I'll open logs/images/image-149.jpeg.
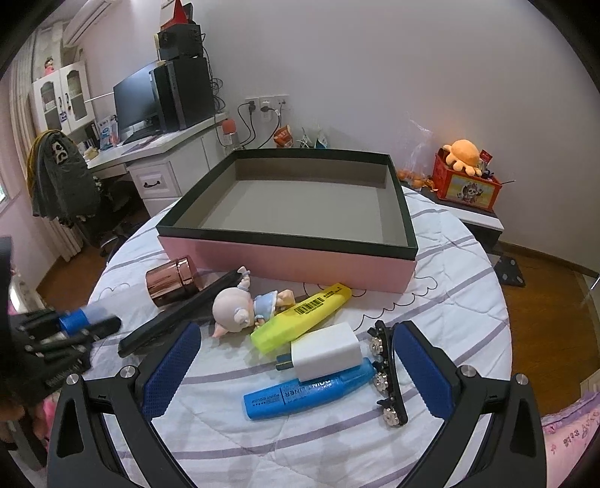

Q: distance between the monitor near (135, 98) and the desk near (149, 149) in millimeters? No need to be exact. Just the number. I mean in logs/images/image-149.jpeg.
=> 679
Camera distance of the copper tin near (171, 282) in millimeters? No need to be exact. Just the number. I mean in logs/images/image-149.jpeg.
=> 207
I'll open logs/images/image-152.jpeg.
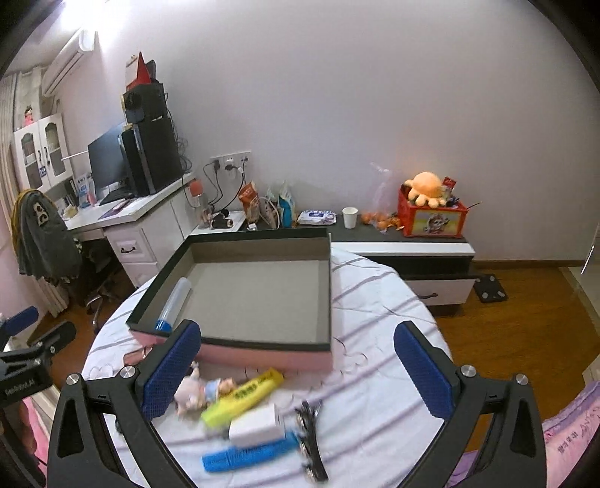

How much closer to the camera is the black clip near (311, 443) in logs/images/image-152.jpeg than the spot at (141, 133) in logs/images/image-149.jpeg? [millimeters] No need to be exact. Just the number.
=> 885
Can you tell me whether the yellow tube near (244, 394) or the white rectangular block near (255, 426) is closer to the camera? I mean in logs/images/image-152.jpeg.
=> white rectangular block
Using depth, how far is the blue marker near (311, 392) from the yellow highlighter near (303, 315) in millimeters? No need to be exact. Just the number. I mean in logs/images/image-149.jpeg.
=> 63
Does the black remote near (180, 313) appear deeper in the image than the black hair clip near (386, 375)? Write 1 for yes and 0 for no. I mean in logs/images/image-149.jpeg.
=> 1
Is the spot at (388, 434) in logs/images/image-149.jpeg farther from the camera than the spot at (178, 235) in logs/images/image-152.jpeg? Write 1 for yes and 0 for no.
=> 0
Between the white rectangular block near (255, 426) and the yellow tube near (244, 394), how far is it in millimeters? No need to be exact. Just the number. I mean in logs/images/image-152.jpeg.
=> 45
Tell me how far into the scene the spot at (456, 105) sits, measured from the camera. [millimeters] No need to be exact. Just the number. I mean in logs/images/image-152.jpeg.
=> 758
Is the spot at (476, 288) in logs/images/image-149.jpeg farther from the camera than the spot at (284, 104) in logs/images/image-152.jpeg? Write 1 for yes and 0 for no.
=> 0
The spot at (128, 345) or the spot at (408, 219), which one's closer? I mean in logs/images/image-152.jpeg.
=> spot at (128, 345)
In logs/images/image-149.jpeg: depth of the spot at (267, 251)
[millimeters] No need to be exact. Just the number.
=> 215
